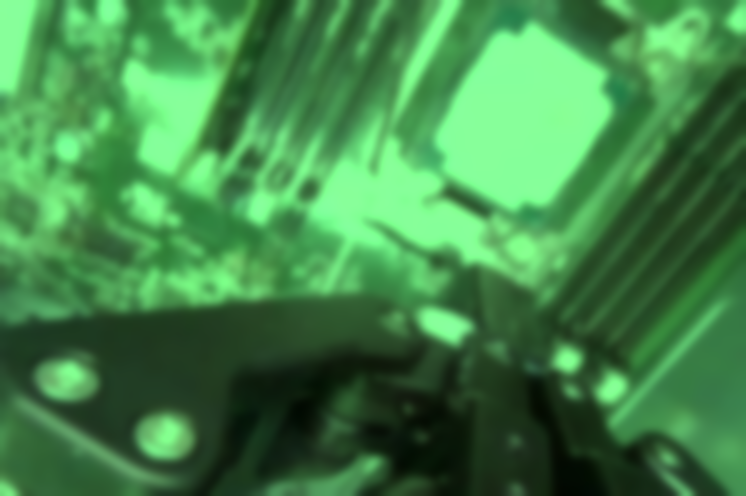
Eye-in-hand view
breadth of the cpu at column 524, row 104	45 millimetres.
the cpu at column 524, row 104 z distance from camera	204 millimetres.
